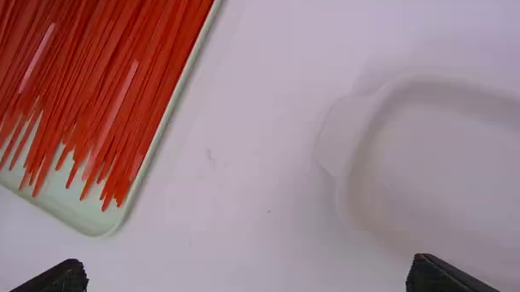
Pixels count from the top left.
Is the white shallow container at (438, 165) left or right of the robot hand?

right

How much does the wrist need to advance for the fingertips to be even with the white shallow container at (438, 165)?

16.8 cm

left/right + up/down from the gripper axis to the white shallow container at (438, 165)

right: 15.4 cm, down: 5.4 cm

